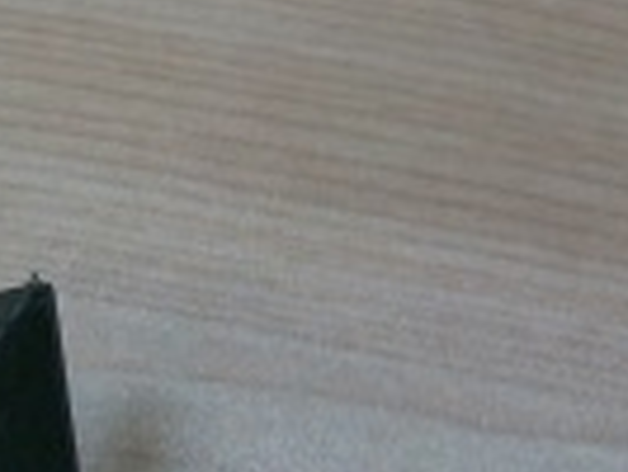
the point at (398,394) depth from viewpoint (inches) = 4.0
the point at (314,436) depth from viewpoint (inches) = 4.0
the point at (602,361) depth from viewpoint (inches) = 3.9
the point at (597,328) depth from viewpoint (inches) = 4.0
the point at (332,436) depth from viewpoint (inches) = 3.9
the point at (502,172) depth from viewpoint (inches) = 4.4
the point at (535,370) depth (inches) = 3.9
